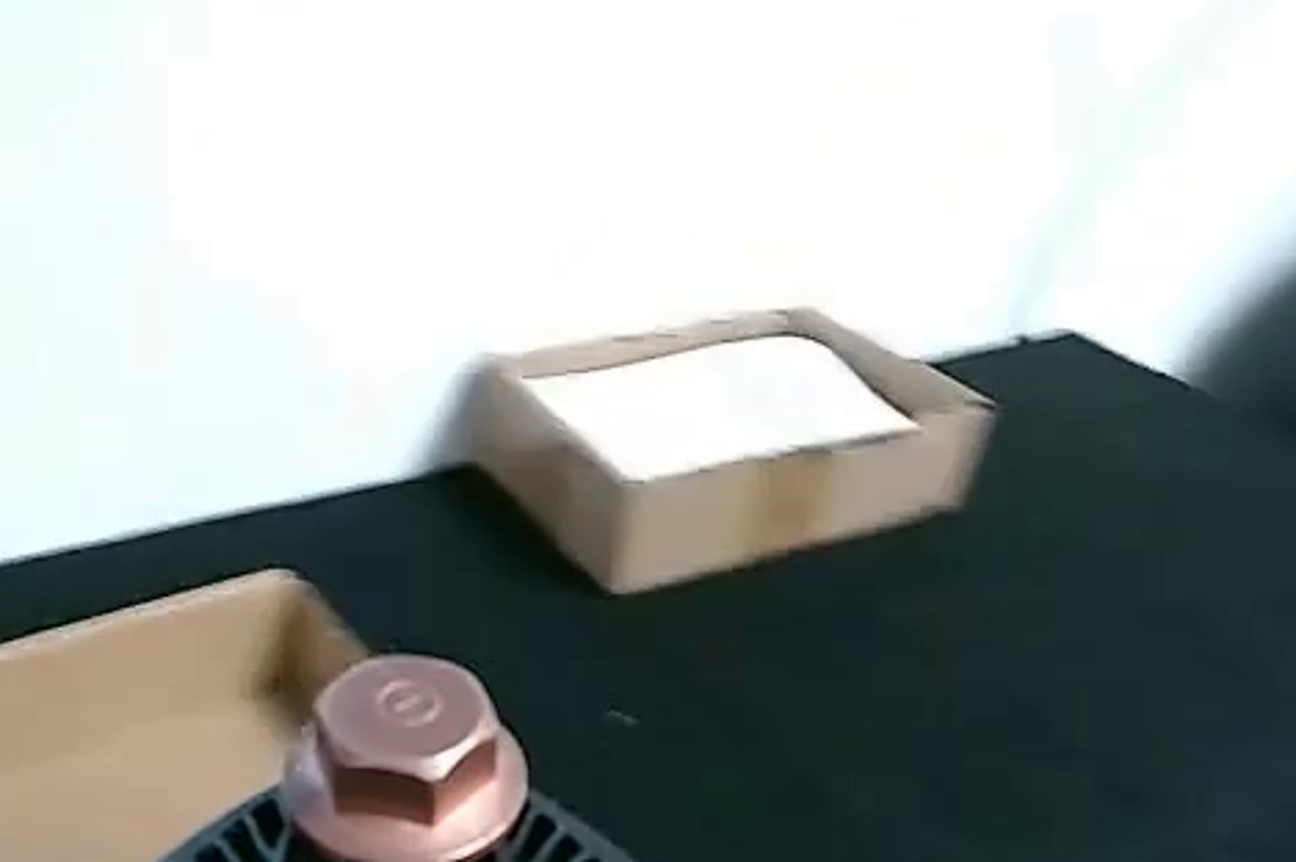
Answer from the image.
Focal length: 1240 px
**Can you estimate how long the cardboard box at pixel (636, 531) is (inches)? No need to be exact. Don't use digits.**
eight inches

**Given the cardboard box at pixel (636, 531) and the copper bolt, return the one farther from the camera.**
the cardboard box

